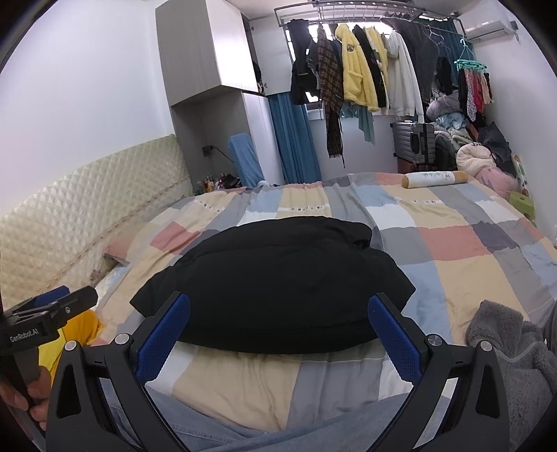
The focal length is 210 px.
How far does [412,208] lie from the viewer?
26.56 inches

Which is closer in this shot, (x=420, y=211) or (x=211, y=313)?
(x=211, y=313)

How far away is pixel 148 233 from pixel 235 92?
126.3cm

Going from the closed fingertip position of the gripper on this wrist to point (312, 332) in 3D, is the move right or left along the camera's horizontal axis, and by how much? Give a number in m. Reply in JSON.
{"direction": "right", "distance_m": 0.051}

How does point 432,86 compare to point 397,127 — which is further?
point 397,127

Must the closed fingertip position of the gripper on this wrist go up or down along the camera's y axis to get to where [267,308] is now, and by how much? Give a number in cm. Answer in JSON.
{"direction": "down", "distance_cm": 7.8}

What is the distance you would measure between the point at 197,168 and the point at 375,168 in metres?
1.926

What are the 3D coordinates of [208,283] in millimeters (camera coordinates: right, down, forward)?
(-117, 89, 346)

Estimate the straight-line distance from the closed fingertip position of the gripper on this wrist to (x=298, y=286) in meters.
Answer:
0.194

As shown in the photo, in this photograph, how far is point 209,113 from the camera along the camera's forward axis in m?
1.519

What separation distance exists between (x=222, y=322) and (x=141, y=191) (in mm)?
1035

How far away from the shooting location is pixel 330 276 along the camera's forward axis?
0.322 meters

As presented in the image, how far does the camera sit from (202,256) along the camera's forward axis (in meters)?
0.417

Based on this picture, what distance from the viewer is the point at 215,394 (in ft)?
0.945

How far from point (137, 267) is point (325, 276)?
27.09 inches

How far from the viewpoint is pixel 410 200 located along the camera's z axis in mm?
734

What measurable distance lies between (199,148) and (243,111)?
465mm

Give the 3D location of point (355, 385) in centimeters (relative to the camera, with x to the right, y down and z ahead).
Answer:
(12.9, 25.0, 26.4)

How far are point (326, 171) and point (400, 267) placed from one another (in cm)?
211.6

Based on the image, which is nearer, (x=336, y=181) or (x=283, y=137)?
(x=336, y=181)

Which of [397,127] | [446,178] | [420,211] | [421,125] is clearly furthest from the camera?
[397,127]

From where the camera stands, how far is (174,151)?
4.142 ft

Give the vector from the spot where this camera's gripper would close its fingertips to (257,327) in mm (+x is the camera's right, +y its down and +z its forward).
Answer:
(-29, 107, 169)

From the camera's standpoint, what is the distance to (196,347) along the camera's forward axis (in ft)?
1.273

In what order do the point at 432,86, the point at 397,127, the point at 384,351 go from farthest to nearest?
the point at 397,127 → the point at 432,86 → the point at 384,351

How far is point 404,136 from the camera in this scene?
167.6 centimetres

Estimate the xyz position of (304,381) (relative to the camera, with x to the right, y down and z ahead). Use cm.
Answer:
(4.7, 25.3, 29.3)
